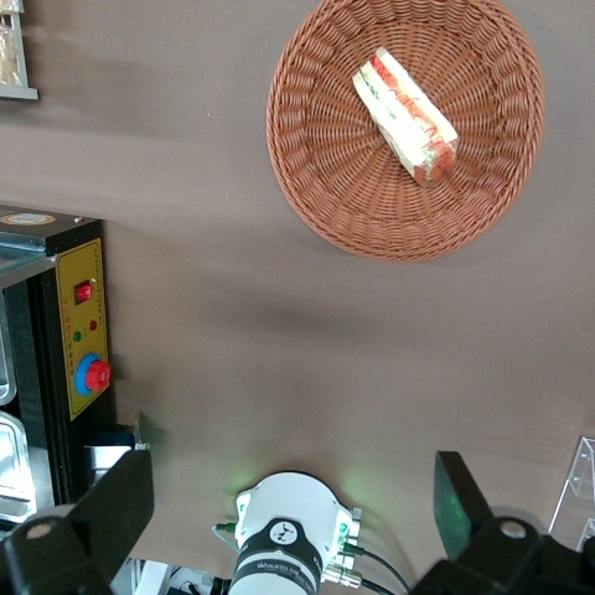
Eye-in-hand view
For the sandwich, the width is 0.053 meters.
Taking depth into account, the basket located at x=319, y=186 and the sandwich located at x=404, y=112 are 0.149 meters apart.
